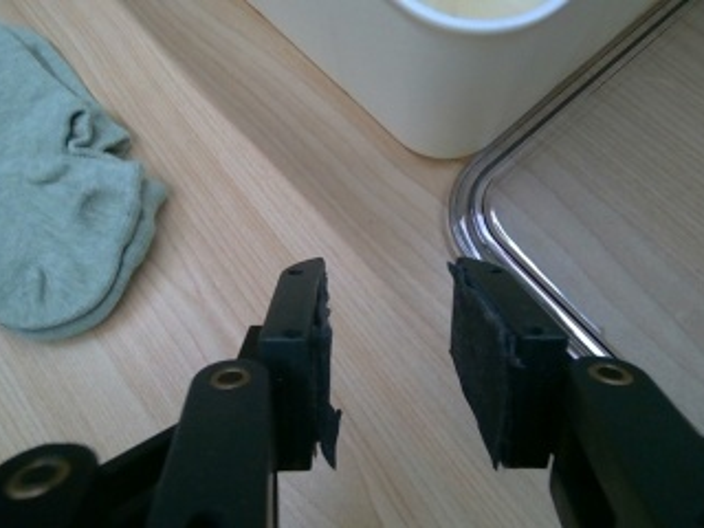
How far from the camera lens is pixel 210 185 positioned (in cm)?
19.2

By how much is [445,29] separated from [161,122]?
0.14 m

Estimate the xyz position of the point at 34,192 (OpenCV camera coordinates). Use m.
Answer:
(-0.127, -0.029, 0.189)

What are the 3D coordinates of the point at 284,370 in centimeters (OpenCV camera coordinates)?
(-1.0, 1.6, 7.4)

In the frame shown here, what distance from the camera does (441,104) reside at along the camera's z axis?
0.480 ft

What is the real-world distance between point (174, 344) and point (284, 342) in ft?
0.38

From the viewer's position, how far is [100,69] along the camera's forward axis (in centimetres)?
21.2

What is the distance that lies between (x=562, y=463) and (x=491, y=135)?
0.13m

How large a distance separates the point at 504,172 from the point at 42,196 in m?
0.18

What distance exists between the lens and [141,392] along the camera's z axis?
0.17 meters

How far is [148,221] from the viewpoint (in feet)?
0.60

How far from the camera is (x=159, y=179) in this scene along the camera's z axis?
0.20 metres

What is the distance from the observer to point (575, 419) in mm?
66

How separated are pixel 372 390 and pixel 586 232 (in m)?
0.10

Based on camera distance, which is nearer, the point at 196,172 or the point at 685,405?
the point at 685,405

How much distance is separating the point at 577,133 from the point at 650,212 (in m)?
0.04

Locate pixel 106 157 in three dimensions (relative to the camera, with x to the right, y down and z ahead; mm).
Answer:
(-98, -43, 189)

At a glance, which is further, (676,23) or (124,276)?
(676,23)

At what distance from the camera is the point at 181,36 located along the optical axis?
0.21 meters

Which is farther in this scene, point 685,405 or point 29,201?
point 29,201

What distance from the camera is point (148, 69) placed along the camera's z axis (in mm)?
211
